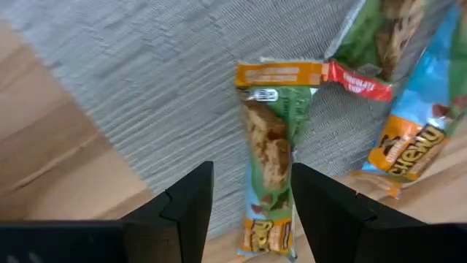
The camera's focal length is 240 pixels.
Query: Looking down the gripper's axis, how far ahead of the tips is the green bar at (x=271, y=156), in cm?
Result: That'd be 1.7cm.
